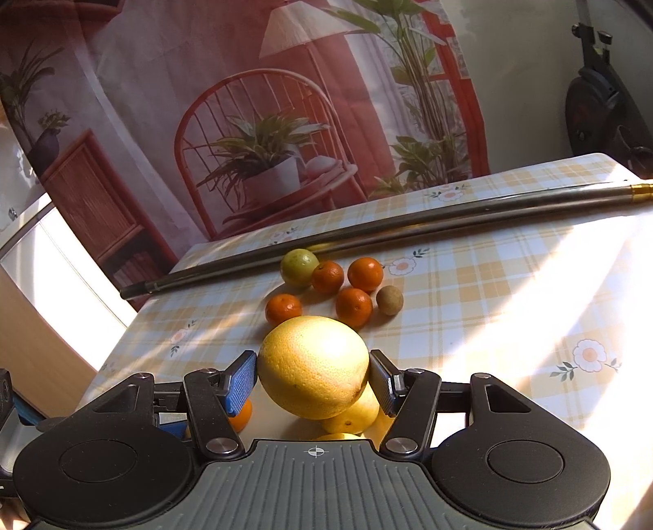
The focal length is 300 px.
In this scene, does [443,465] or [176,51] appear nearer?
[443,465]

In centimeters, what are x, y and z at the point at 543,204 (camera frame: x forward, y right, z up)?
(26.8, 26.6, 9.3)

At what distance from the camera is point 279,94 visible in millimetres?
617

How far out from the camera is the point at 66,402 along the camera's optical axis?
0.841 meters

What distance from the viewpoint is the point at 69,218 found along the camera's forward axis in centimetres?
58.3

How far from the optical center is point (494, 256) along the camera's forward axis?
274mm

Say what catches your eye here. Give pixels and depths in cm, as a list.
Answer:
- lemon (313,367): 12.1 cm

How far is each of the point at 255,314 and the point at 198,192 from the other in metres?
0.456

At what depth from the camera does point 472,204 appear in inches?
12.19

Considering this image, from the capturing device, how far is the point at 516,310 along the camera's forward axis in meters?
0.219

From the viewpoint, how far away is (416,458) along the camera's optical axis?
0.054 meters

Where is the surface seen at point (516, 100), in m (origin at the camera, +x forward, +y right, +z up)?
(0.906, 0.872, 0.788)

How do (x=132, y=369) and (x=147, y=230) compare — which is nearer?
(x=132, y=369)

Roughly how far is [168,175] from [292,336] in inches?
26.51

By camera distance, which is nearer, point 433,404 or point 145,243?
point 433,404

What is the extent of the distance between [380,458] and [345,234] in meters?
0.345

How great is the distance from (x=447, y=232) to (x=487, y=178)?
0.524ft

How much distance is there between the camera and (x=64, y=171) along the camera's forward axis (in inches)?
20.59
